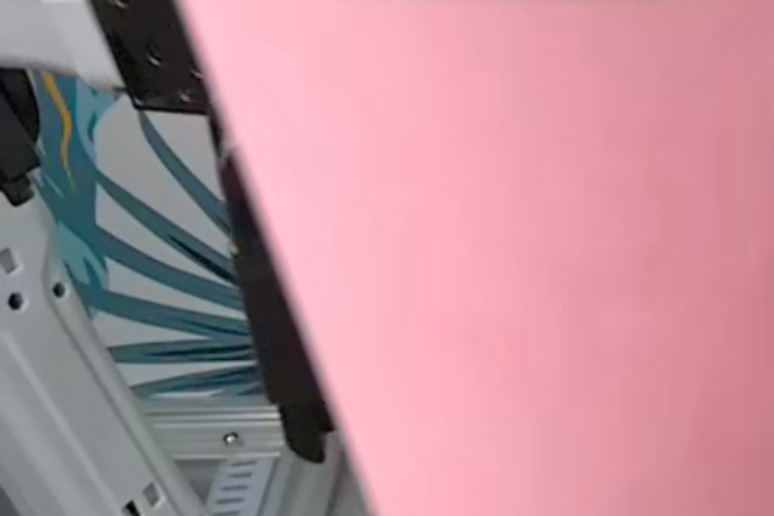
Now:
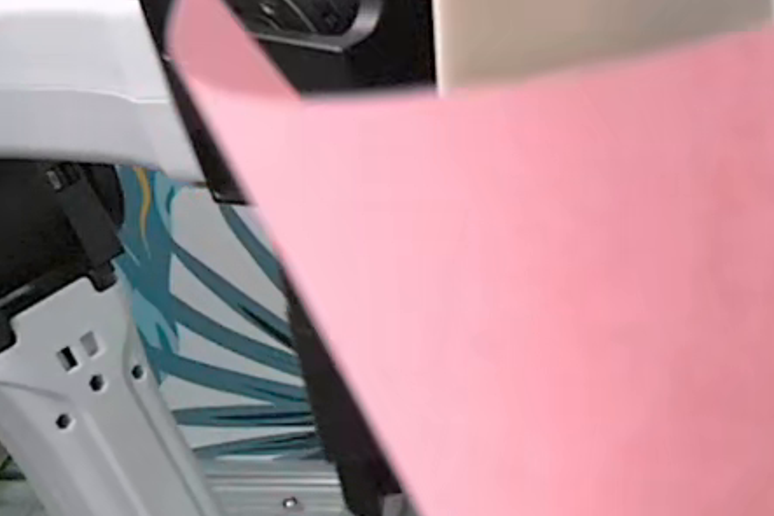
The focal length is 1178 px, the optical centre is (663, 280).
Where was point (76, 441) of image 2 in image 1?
out of view
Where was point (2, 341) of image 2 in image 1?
out of view
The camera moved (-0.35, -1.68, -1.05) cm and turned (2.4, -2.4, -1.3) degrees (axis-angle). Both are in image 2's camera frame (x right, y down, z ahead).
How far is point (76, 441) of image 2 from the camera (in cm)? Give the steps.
Match in image 1: out of view, so can't triangulate
Depth by eye ≈ 45.1 cm
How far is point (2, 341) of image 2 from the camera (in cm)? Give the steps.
Match in image 1: out of view, so can't triangulate
Depth by eye ≈ 42.2 cm
